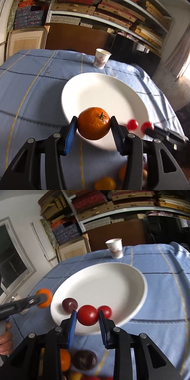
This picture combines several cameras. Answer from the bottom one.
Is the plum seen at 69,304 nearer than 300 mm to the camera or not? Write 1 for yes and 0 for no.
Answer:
1
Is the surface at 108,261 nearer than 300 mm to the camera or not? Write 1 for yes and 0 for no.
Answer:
0
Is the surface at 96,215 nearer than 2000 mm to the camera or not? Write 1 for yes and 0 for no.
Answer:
1
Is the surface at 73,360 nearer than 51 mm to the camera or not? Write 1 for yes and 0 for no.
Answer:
0
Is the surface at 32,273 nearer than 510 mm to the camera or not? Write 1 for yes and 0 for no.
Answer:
0
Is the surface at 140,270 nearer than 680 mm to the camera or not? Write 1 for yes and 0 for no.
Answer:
1
